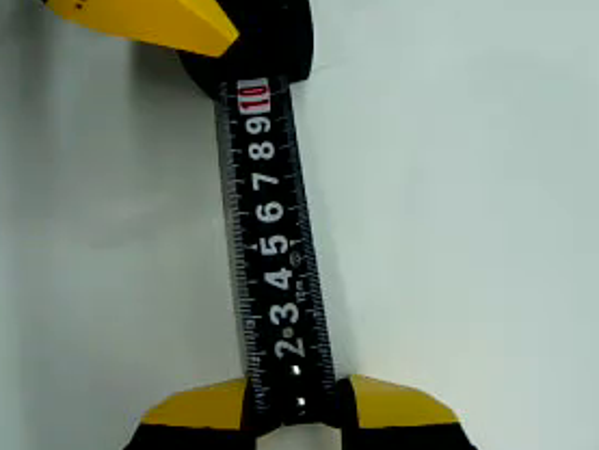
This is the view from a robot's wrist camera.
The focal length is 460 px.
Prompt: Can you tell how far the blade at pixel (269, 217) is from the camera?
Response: I'd estimate 5.1 inches.

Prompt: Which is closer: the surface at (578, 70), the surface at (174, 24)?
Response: That would be the surface at (174, 24).

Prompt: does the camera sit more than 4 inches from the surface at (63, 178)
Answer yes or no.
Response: Yes.

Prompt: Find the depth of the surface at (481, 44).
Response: 6.0 inches, roughly.

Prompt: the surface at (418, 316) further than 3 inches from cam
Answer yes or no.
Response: Yes.

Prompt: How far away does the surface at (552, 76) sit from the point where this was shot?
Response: 5.8 inches from the camera.

